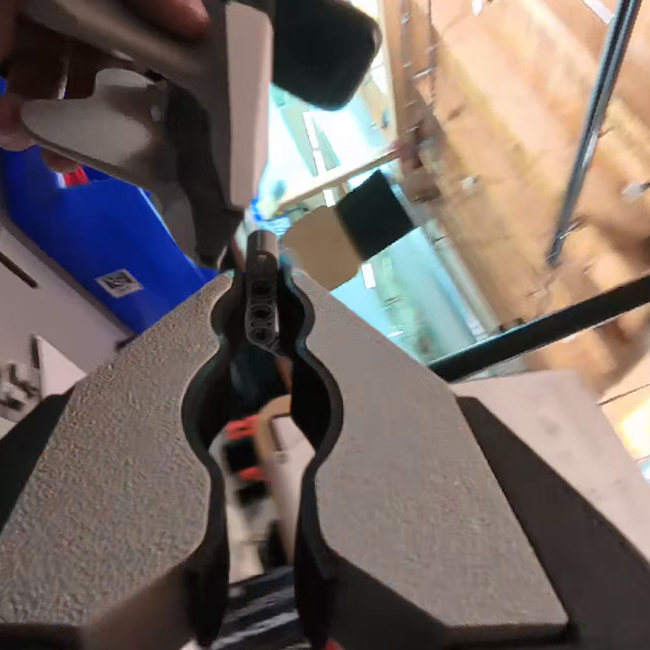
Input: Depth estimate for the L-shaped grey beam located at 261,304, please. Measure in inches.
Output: 5.2 inches
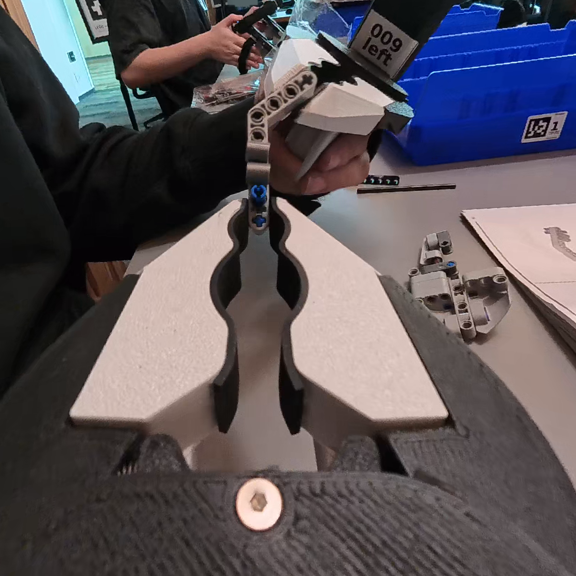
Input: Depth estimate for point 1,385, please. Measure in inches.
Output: 9.2 inches
